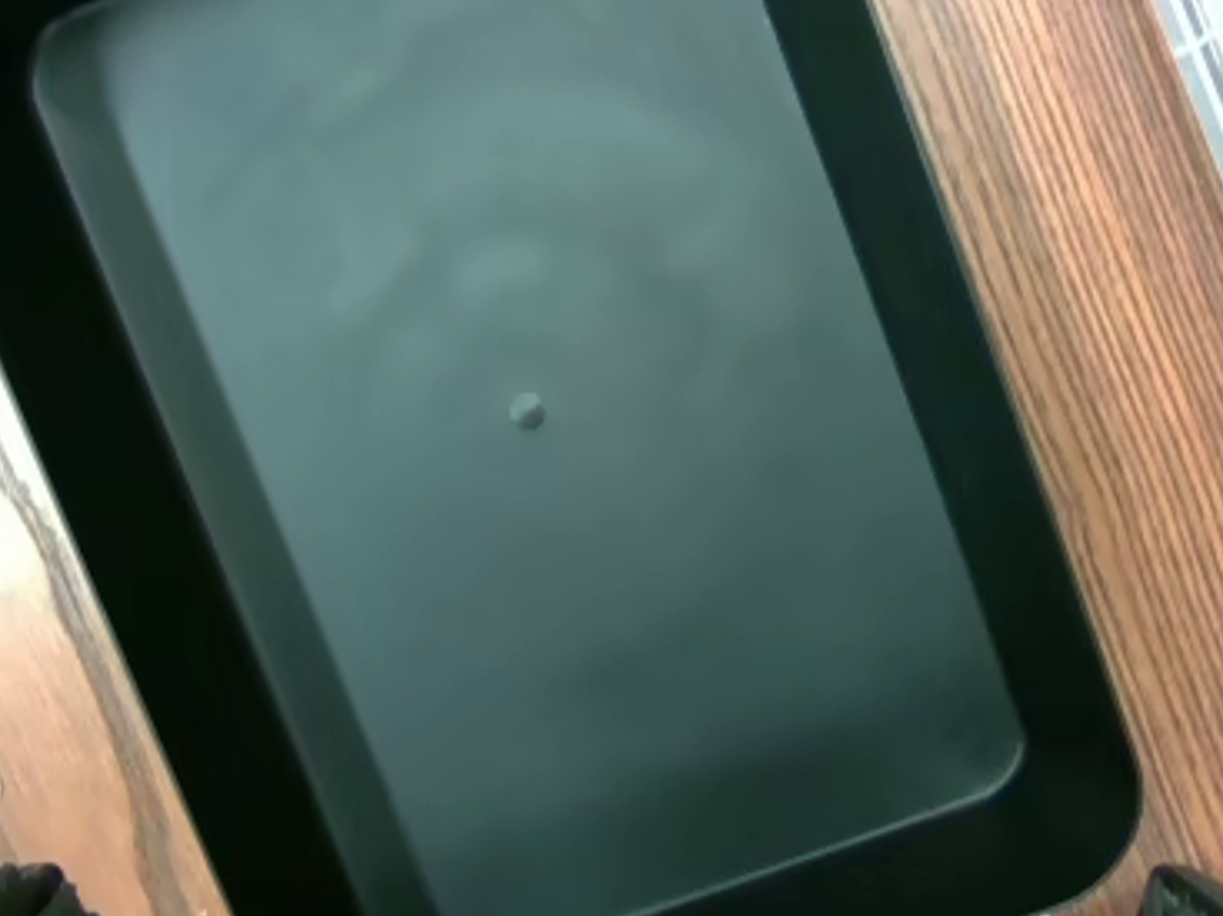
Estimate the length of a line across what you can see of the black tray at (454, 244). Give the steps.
True span ≈ 19.3 cm
Opposite edges: (87, 558), (954, 252)
Span in the image = √((954 - 87)² + (558 - 252)²) = 919 px
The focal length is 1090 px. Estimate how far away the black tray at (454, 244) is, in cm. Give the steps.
Distance = focal length × true span / span in the image = 1090 × 19.3 / 919 = 22.9 cm
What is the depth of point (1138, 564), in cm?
25.5
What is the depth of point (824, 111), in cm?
24.2
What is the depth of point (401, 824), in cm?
26.8
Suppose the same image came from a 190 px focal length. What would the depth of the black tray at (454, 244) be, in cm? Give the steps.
Distance = focal length × true span / span in the image = 190 × 19.3 / 919 = 4.0 cm
